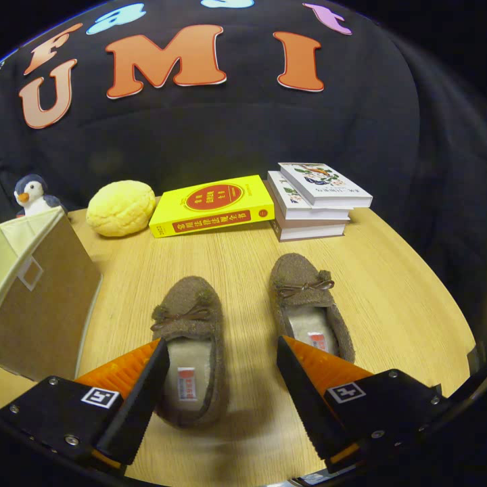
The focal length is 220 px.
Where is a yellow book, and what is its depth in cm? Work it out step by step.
Location: (231, 201)
Edge pixels: (153, 214), (270, 196)
Apparent size = sqrt((270 - 153)**2 + (214 - 196)**2) = 118 px
Actual size ~ 26.7 cm
Distance = focal length * actual size / apparent size = 220 * 26.7 / 118 = 49.8 cm
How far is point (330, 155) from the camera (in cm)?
64.2
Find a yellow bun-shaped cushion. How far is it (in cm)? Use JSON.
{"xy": [120, 210], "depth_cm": 43.2}
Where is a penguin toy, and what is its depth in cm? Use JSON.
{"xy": [36, 201], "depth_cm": 42.7}
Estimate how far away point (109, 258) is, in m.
0.438
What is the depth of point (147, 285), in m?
0.365
